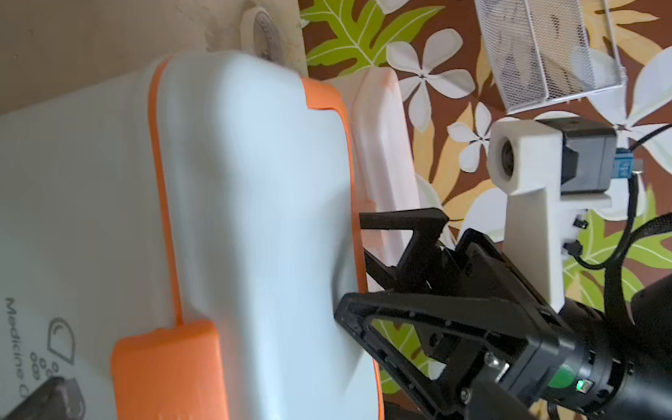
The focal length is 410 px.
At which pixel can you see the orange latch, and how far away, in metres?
[172, 417], 0.120 metres

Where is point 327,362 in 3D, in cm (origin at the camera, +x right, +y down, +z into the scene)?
(-0.5, 6.0, 18.2)

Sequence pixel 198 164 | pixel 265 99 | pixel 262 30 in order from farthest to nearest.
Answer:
pixel 262 30 > pixel 265 99 > pixel 198 164

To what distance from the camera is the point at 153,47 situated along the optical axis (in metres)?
0.301

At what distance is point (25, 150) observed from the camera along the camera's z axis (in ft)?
0.483

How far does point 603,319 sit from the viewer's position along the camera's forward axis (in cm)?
26.3

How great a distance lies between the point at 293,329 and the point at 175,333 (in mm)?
45

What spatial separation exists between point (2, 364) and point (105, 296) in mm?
81

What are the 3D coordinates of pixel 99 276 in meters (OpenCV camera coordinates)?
(-0.087, 0.023, 0.140)

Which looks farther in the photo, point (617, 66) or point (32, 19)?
point (617, 66)

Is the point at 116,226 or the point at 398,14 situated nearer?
the point at 116,226

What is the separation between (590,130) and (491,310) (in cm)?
9.2

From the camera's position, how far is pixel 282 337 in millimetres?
143

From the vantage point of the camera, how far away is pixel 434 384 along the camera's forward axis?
0.211m

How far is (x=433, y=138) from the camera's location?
0.692m

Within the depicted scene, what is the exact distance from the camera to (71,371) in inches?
5.96

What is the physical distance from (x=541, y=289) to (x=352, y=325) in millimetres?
104

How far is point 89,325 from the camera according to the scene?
0.474 feet
